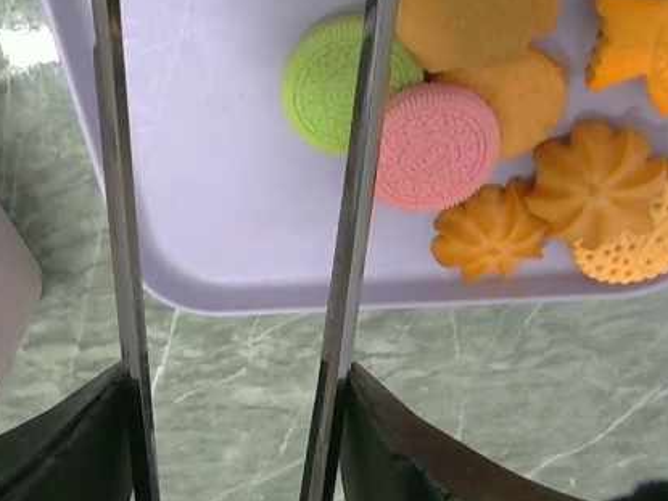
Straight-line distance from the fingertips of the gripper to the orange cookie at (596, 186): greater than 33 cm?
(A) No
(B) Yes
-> A
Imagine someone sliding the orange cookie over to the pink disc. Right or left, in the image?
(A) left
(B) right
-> A
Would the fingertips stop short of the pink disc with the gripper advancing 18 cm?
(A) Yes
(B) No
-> B
